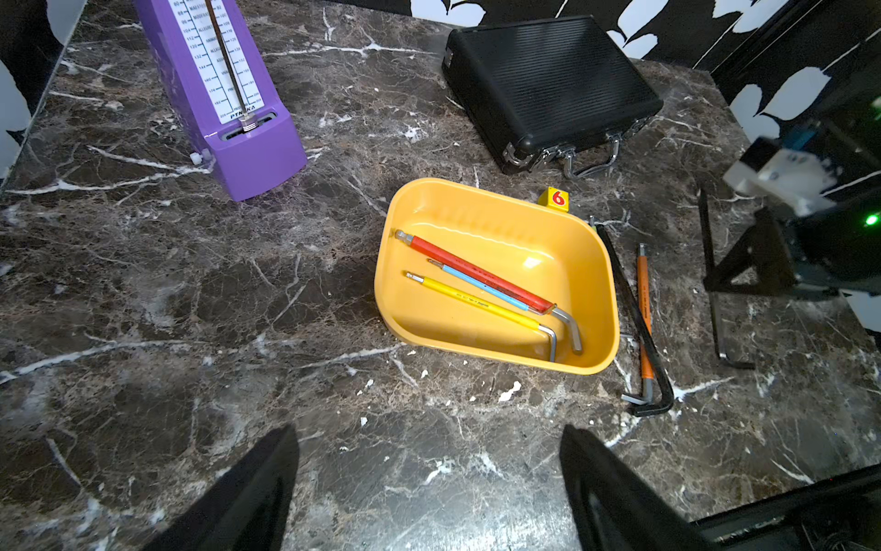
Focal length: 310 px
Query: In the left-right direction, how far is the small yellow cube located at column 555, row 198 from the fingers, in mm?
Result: 154 millimeters to the right
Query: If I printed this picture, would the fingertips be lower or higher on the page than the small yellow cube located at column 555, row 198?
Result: lower
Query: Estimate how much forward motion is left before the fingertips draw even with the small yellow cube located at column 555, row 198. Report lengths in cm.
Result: 32.3 centimeters
